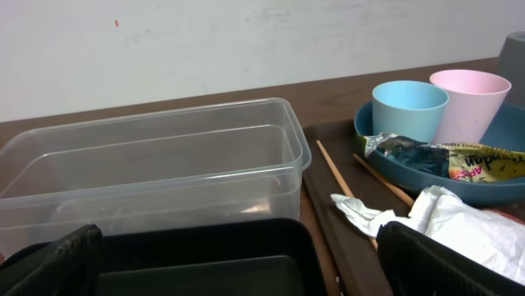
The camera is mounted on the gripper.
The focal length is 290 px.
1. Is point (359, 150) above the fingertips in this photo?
Yes.
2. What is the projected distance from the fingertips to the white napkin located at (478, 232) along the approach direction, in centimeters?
Roughly 10.7 centimeters.
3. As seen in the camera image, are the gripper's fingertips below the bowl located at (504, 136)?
Yes.
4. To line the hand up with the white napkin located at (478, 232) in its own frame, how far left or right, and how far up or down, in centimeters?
Move 19.5 centimeters right and 10.4 centimeters down.
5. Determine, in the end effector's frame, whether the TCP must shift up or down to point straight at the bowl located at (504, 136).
Move the gripper down.
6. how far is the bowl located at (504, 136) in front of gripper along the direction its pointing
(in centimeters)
Still 23.4 centimeters.
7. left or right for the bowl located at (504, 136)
I'm going with right.
